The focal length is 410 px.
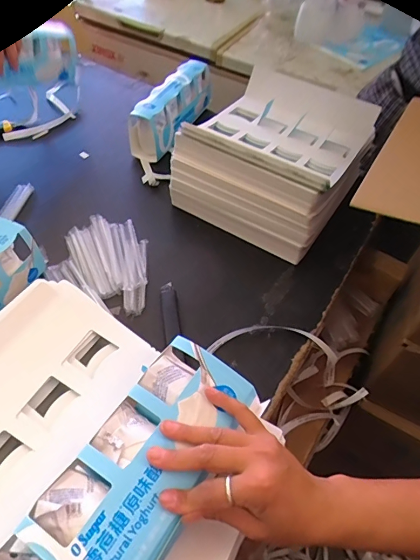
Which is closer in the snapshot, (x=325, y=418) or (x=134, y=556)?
(x=134, y=556)

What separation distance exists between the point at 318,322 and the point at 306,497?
344 millimetres

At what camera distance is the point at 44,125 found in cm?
86.5

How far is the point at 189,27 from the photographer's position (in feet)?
4.238

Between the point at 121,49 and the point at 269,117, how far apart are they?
0.806 meters

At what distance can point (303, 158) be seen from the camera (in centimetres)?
72.1

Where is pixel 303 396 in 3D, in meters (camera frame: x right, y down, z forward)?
(0.155, 0.192, 0.672)

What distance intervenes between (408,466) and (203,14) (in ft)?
4.517

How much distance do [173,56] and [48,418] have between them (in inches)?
45.18

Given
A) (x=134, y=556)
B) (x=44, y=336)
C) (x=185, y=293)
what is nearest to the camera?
(x=134, y=556)

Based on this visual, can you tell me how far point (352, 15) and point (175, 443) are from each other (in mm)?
687

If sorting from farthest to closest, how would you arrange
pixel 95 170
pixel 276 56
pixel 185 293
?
pixel 276 56, pixel 95 170, pixel 185 293

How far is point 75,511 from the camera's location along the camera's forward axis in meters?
0.313

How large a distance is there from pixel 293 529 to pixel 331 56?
3.583ft

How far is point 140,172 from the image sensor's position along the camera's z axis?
81.5 centimetres

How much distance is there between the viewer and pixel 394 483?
35.4cm

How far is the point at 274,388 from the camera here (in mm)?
554

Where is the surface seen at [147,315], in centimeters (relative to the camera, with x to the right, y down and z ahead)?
(-9.5, 5.4, 61.6)

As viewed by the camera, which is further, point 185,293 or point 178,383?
point 185,293

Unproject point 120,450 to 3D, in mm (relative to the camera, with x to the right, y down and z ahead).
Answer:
(-75, 144, 344)

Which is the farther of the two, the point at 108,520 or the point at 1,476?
the point at 1,476

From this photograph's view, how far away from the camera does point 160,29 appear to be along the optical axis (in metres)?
1.202

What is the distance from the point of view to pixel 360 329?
0.762 meters
